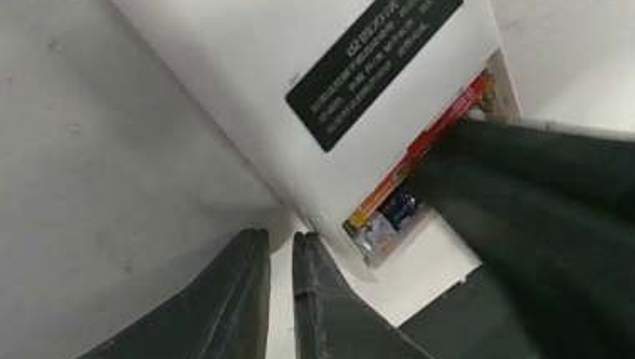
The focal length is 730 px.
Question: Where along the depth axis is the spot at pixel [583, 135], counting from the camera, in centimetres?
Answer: The depth is 13.0 centimetres.

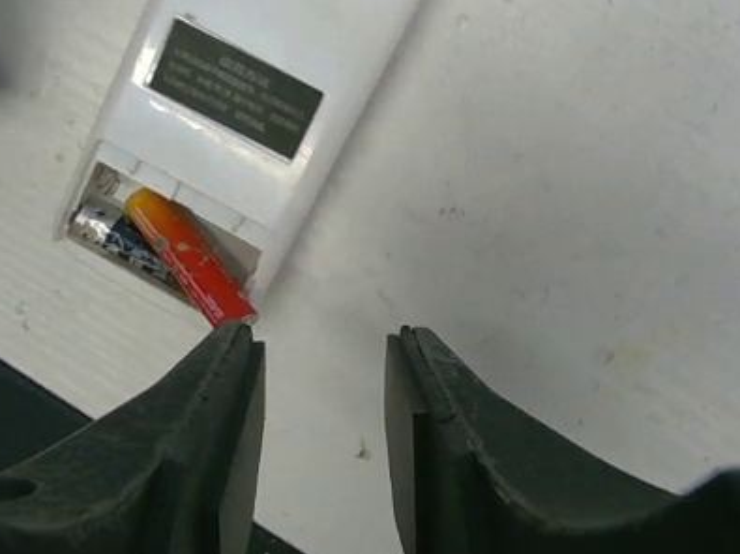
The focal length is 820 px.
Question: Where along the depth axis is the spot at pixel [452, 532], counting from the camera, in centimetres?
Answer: The depth is 7.9 centimetres.

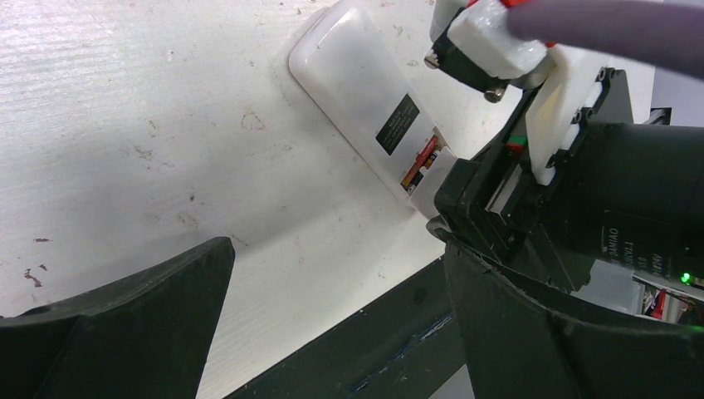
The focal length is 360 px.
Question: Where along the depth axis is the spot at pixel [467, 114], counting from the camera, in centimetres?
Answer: The depth is 29.1 centimetres.

